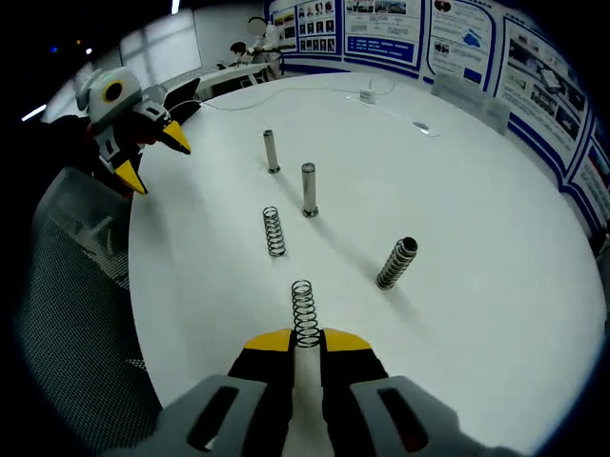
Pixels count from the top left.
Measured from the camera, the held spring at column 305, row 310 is 149 mm away.
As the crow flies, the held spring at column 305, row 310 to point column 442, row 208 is 203 mm.
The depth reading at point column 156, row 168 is 302 mm.
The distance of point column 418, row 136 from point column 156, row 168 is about 529 mm.
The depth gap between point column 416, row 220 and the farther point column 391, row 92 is 353 mm.
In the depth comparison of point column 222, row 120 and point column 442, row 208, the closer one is point column 442, row 208.
